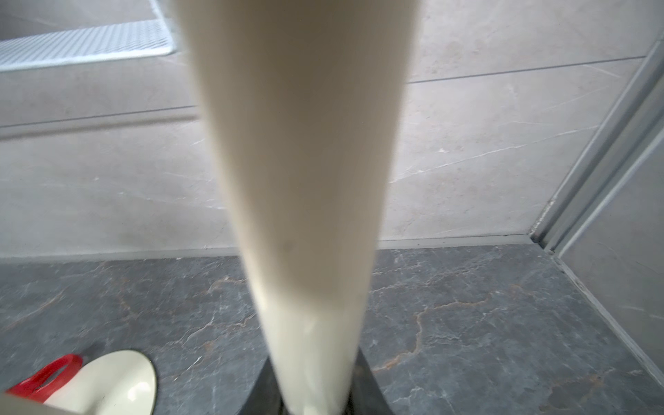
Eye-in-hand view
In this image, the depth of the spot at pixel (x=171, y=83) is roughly 10.6 inches.
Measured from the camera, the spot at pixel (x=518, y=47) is 8.7 inches away.
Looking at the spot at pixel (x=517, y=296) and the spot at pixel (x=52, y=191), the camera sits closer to the spot at pixel (x=517, y=296).
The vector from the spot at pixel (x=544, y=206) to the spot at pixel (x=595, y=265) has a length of 3.6 inches.
